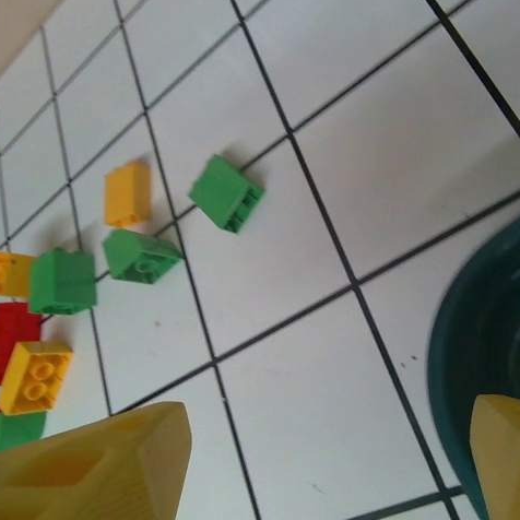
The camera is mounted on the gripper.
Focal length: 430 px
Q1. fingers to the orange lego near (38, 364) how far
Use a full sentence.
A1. From the fingertips, the distance to the orange lego near (38, 364) comes to 30 centimetres.

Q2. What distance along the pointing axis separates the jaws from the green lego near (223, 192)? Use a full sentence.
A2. In the pointing direction, the distance still to close between the jaws and the green lego near (223, 192) is 17 centimetres.

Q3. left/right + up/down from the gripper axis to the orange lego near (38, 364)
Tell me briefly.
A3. It's 20 centimetres left and 13 centimetres down.

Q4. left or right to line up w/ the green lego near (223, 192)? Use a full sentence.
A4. To center on the green lego near (223, 192), the arm must translate left.

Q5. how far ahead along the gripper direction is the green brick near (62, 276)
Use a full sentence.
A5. The fingertips would draw even with the green brick near (62, 276) after a forward move of 20 centimetres.

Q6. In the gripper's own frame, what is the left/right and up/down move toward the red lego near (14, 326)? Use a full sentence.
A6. It's 24 centimetres left and 12 centimetres down in the gripper's frame.

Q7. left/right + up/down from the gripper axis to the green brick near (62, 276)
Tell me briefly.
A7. The gripper should go 18 centimetres left and 7 centimetres down.

